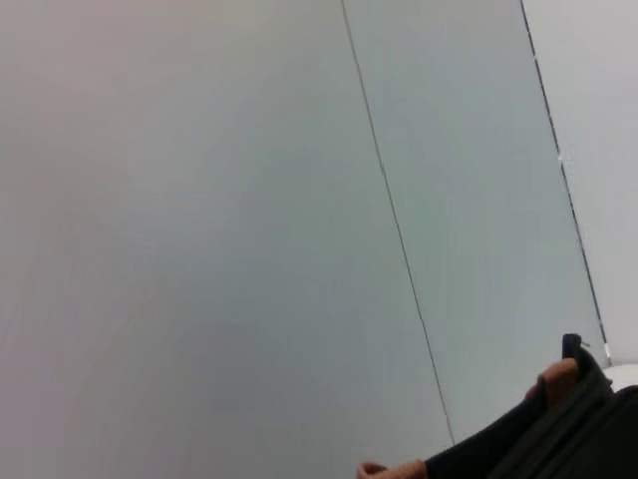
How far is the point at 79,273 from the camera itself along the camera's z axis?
0.403m

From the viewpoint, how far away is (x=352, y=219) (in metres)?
0.569

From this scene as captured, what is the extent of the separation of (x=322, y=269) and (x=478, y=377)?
0.867 ft

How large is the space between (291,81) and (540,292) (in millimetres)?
456

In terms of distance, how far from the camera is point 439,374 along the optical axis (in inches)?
25.25

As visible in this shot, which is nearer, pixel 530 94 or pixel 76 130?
pixel 76 130

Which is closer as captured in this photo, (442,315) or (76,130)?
(76,130)

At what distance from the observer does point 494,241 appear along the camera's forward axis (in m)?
0.730

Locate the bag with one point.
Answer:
(568, 439)

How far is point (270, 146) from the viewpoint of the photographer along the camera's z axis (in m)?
0.508

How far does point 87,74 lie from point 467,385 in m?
0.494

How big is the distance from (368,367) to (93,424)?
0.259 m

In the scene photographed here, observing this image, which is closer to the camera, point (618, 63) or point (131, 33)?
point (131, 33)

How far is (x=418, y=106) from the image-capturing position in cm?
64.5

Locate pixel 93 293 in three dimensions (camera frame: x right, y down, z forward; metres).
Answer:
(-0.146, 0.035, 0.409)

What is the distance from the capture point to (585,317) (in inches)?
33.90

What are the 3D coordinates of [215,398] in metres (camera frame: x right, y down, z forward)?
(-0.074, 0.120, 0.467)

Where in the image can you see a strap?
(555, 379)

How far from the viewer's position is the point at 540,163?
0.812 metres
